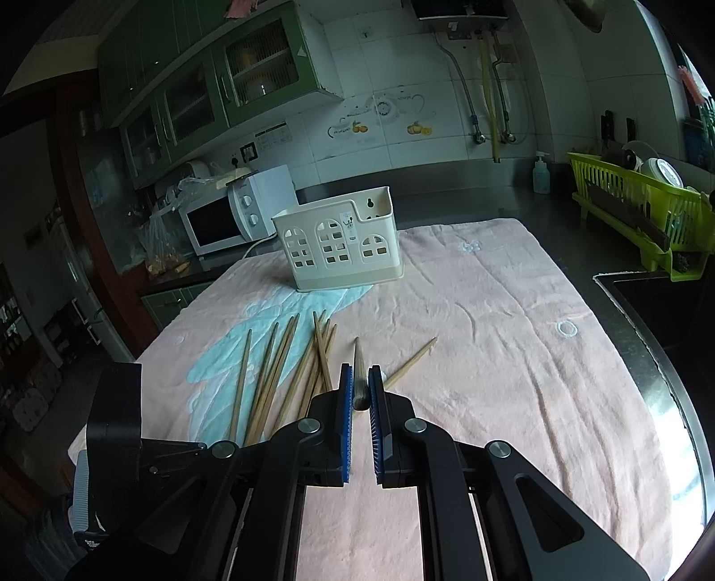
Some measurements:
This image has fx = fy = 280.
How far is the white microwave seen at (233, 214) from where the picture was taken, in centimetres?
91.3 centimetres
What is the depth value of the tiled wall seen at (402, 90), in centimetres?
86.2 centimetres
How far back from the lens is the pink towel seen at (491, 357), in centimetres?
26.0 centimetres
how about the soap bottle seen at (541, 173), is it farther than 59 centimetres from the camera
yes
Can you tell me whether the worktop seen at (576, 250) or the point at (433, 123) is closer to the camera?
the worktop seen at (576, 250)
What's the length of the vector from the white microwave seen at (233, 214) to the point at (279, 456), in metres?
1.027 metres
